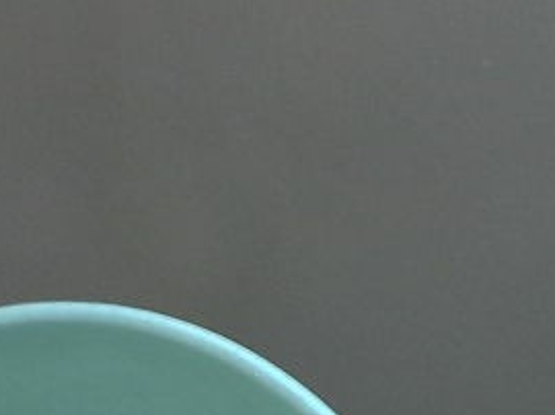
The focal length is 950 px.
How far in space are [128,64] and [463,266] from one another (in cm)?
10.1

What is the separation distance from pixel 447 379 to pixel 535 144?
0.06 metres

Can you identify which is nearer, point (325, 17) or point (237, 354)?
point (237, 354)

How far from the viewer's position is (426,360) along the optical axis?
21.7 centimetres

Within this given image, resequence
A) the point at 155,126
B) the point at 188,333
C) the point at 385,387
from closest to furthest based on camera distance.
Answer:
the point at 188,333
the point at 385,387
the point at 155,126

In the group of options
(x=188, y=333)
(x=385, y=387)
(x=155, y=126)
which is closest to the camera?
(x=188, y=333)

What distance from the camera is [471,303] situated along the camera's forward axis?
0.710 feet

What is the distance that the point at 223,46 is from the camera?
24.5cm

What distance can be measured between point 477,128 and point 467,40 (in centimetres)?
2.2

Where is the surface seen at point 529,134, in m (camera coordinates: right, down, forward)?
(0.059, -0.017, 0.218)

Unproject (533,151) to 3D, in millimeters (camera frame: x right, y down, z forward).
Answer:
(60, -13, 217)

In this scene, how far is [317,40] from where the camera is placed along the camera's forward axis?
0.24 metres

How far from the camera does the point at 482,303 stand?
0.22 meters

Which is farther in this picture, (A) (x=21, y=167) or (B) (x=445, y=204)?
(A) (x=21, y=167)

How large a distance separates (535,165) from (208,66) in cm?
8.6

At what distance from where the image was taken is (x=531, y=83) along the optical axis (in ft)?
0.72

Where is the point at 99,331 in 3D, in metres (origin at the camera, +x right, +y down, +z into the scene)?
(-0.033, 0.023, 0.183)

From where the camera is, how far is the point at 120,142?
0.814 ft

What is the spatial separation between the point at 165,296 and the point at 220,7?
0.246ft

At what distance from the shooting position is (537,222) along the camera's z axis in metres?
0.21

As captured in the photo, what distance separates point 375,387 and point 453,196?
4.8cm

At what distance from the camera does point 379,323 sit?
221 millimetres
